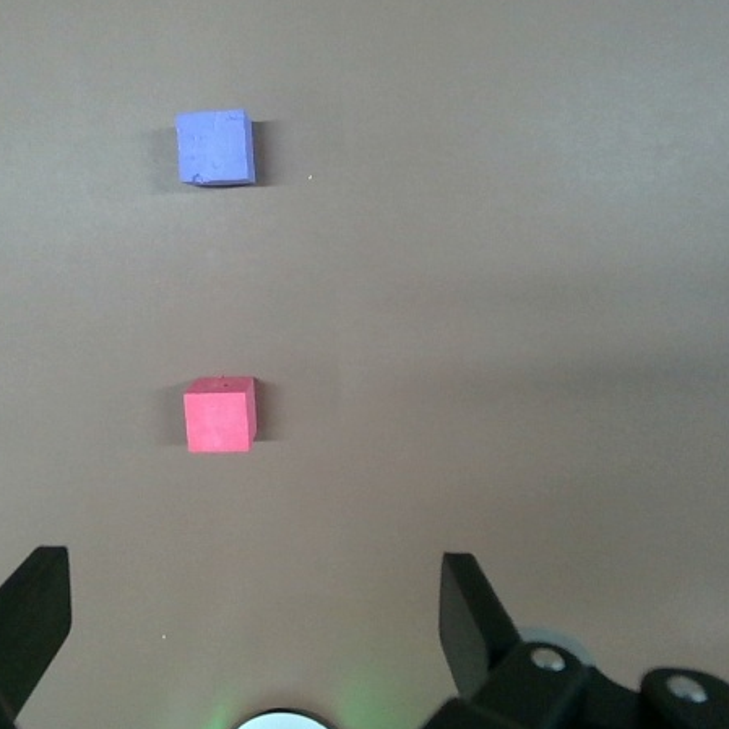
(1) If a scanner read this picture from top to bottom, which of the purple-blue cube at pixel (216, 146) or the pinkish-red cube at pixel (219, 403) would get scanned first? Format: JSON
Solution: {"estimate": "the purple-blue cube"}
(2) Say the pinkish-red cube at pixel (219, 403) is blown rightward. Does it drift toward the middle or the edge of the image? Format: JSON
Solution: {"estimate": "the middle"}
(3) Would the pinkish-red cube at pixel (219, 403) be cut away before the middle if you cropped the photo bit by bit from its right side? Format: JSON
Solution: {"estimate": "no"}
